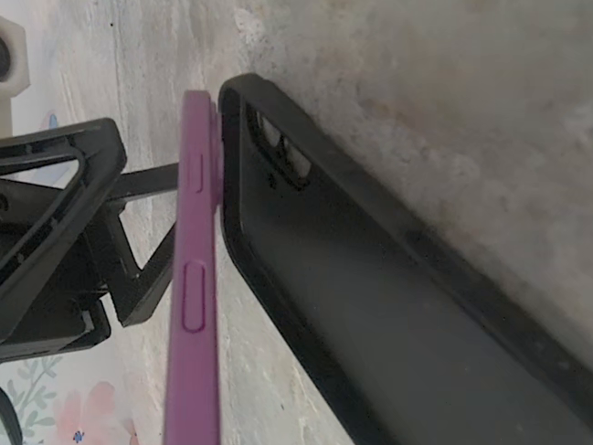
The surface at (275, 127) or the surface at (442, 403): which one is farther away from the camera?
The surface at (275, 127)
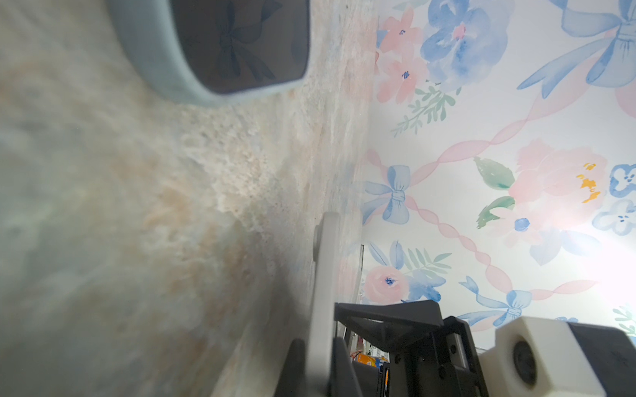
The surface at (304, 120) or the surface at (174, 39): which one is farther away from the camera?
The surface at (304, 120)
